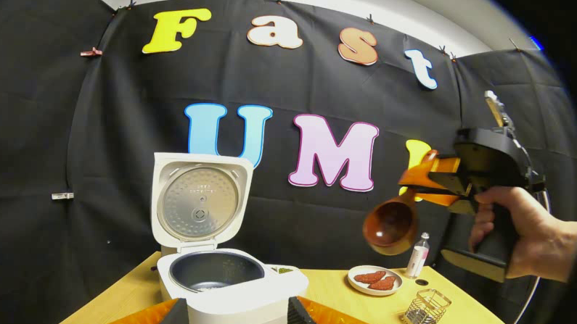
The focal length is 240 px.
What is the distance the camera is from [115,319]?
282mm

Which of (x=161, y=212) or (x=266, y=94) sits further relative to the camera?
(x=266, y=94)

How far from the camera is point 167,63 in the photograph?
2.732ft

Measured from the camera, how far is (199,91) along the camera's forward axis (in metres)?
0.851

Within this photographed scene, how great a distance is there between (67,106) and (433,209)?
5.700 feet

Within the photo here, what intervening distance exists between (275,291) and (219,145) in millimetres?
669

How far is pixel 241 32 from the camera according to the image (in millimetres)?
899

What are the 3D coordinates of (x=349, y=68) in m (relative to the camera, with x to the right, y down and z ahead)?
(0.294, -0.481, 0.954)

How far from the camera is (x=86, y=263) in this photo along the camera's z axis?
63.1cm

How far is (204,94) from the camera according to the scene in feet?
2.798

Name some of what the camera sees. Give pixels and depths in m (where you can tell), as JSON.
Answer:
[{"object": "small bottle", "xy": [418, 255], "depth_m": 0.715}, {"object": "wire chopstick holder", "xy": [424, 309]}, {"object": "wooden spoon", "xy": [392, 225]}, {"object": "white rice cooker", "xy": [234, 302], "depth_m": 0.262}]

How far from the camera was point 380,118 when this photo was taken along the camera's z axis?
3.116ft

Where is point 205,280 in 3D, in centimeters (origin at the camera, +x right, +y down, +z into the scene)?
(-19.9, 33.8, 48.4)

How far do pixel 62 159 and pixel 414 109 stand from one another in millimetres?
1580

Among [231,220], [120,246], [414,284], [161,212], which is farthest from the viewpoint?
[120,246]

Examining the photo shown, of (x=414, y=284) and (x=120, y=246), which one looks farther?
(x=120, y=246)

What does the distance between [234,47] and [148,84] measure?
0.414m

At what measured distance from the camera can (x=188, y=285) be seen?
440mm
